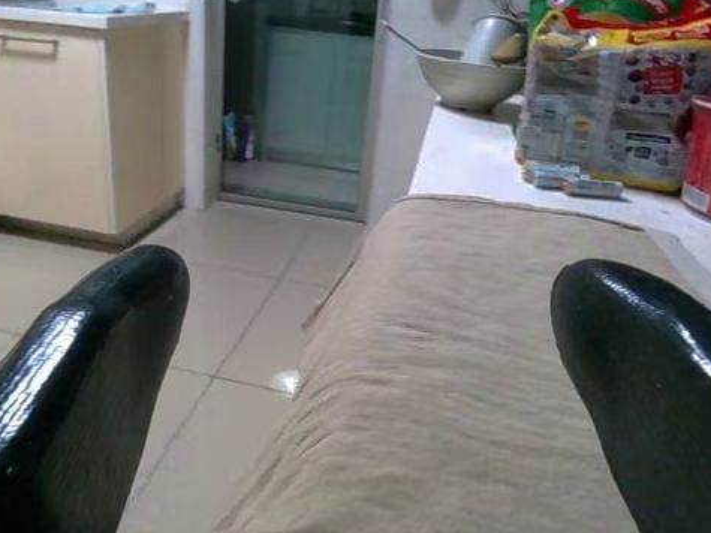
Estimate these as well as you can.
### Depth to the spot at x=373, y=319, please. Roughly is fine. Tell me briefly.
Looks like 11 inches.

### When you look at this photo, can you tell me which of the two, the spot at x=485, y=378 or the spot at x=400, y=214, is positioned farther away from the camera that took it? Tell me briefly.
Looks like the spot at x=400, y=214.

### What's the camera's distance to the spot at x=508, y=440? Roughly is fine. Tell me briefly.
8 inches from the camera.

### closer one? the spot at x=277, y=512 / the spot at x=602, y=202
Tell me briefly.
It's the spot at x=277, y=512.

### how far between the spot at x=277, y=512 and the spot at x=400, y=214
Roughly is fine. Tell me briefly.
About 10 inches apart.

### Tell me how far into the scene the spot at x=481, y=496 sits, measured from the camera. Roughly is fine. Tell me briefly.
Estimated at 7 inches.

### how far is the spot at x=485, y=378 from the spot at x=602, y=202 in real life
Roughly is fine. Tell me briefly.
They're about 12 inches apart.

